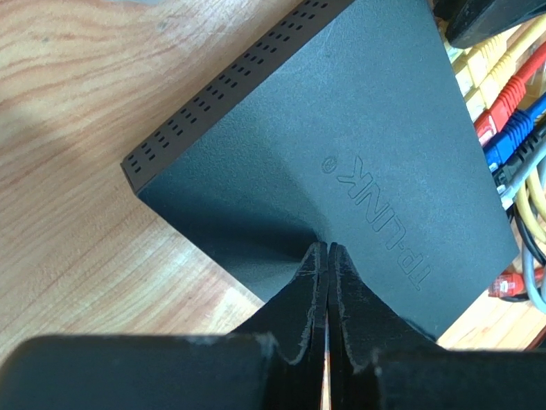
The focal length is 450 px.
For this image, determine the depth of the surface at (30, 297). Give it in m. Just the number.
0.144
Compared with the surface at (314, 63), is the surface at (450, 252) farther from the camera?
yes
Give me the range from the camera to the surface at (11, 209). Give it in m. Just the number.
0.132
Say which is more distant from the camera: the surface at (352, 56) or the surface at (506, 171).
surface at (506, 171)
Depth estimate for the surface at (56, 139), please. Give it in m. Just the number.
0.128
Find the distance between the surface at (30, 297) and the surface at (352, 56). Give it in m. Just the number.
0.119
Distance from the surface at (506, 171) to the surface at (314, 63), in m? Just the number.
0.121
